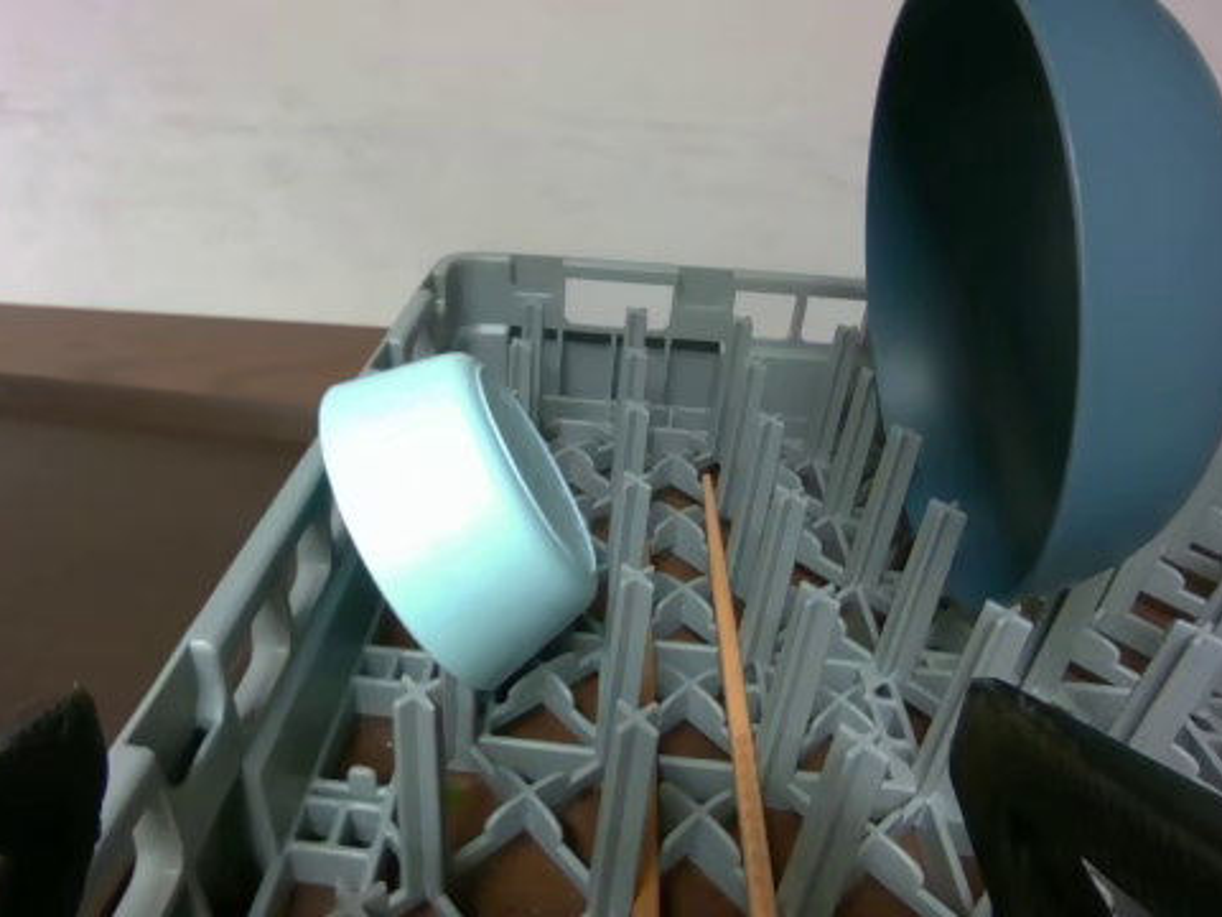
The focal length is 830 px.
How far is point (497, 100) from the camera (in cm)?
54.3
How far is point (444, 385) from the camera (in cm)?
26.0
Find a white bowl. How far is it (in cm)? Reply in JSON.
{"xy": [467, 526], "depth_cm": 23.8}
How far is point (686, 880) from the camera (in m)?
0.249
